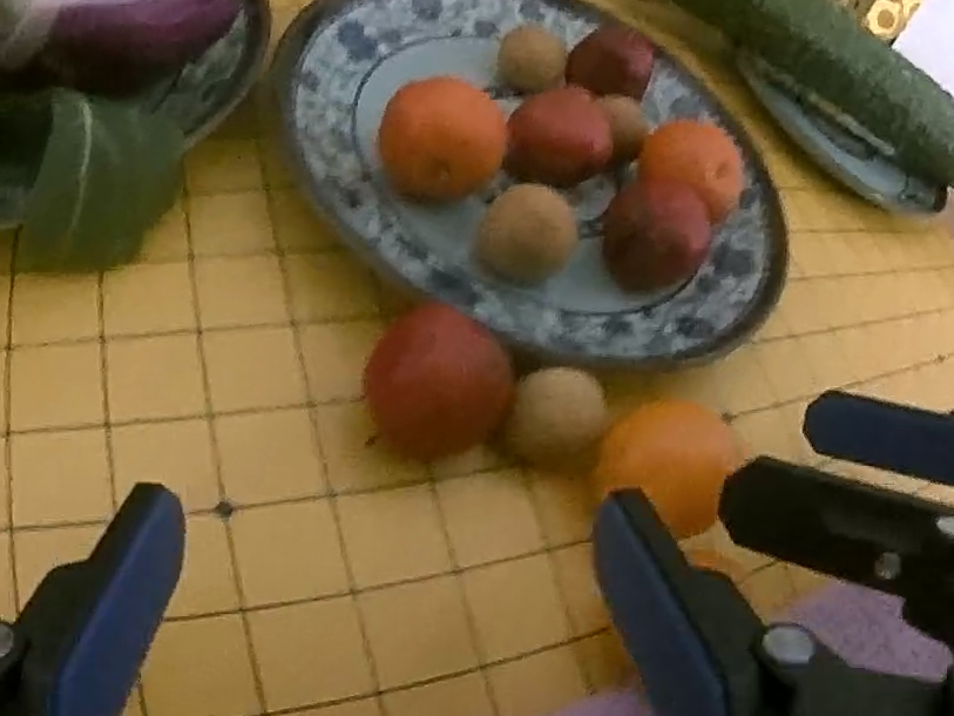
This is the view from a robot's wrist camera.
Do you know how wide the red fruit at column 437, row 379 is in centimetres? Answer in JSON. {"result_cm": 3.2}
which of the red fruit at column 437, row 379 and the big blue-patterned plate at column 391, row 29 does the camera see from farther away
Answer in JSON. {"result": "big blue-patterned plate"}
